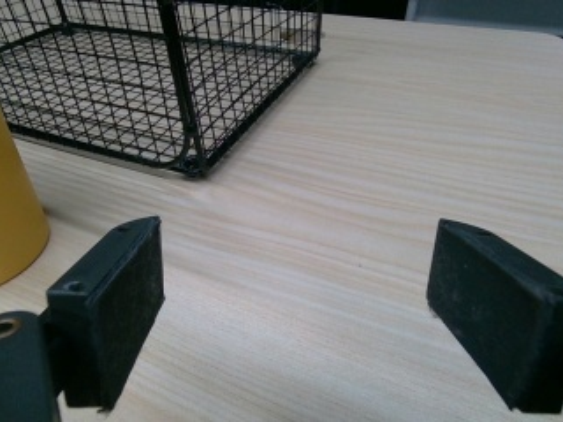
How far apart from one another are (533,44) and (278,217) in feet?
1.119

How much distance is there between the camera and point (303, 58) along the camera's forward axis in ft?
1.105

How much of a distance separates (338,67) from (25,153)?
10.22 inches

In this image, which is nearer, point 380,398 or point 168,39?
point 380,398

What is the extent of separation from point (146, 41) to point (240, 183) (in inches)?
10.72

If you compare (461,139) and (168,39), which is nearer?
(168,39)

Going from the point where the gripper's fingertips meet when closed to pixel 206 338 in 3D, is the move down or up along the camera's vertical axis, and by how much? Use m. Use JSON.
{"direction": "down", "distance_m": 0.044}

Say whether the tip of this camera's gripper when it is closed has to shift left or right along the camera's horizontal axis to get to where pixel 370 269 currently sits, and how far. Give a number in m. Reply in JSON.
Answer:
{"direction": "right", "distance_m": 0.038}

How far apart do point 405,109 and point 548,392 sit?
0.246 m

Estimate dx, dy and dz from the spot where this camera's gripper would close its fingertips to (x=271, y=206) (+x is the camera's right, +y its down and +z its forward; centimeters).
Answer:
(-0.7, -0.9, 9.4)

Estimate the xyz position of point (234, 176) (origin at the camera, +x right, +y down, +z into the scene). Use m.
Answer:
(-0.028, -0.020, 0.227)

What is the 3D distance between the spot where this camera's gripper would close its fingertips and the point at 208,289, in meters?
0.070

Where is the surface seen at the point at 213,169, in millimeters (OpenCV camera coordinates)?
(-42, -25, 231)

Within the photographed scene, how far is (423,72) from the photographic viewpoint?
33.3 centimetres

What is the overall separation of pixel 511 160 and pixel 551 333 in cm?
20.5

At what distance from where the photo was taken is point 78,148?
0.784 feet

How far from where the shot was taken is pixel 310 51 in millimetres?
349

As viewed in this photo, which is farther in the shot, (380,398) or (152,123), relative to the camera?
(152,123)

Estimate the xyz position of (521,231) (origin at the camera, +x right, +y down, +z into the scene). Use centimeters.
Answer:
(11.7, 1.0, 19.4)

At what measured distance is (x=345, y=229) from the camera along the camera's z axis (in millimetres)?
194

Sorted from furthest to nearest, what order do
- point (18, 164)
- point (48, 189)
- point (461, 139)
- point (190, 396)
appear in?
1. point (461, 139)
2. point (48, 189)
3. point (18, 164)
4. point (190, 396)

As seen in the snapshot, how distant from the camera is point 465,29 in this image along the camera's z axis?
16.27 inches

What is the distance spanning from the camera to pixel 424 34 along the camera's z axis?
1.320ft

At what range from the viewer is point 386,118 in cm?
27.5

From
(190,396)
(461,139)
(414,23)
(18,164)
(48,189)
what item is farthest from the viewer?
(414,23)

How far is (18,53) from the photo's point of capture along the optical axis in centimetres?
38.4
